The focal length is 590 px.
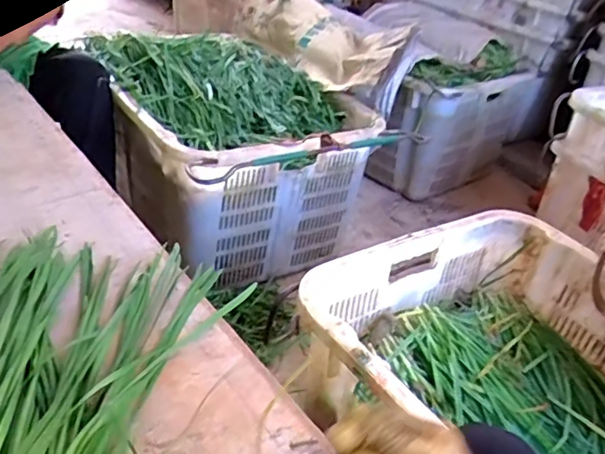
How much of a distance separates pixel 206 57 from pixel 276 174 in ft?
1.284

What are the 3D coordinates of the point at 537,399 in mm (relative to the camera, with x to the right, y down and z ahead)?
(318, 234, 794)

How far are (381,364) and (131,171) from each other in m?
0.804

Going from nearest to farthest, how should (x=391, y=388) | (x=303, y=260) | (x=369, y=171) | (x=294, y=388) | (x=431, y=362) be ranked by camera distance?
(x=391, y=388)
(x=431, y=362)
(x=294, y=388)
(x=303, y=260)
(x=369, y=171)

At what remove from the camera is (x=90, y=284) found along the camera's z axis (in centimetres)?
60.1

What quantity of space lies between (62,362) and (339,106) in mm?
900

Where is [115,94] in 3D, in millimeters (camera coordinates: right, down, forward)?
(-357, -252, 1117)

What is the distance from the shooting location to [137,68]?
1234 mm

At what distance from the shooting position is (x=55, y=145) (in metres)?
0.844

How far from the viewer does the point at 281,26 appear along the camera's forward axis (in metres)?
1.428

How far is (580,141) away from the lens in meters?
1.198

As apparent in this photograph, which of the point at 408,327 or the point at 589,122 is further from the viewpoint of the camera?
the point at 589,122

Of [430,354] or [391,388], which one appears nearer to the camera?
[391,388]

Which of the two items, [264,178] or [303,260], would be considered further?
[303,260]

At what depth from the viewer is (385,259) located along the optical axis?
0.819 m

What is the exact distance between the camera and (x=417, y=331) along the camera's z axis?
816 mm

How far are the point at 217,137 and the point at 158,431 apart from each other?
74.3 cm

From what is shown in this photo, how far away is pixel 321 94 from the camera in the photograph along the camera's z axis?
128.6 cm

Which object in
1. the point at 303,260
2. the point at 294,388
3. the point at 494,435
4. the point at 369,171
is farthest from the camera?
the point at 369,171

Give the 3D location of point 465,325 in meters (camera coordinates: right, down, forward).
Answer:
(0.237, 0.143, 0.848)

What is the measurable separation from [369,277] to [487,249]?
24.2 centimetres

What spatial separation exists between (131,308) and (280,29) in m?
1.023

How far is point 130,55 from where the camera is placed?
1257mm
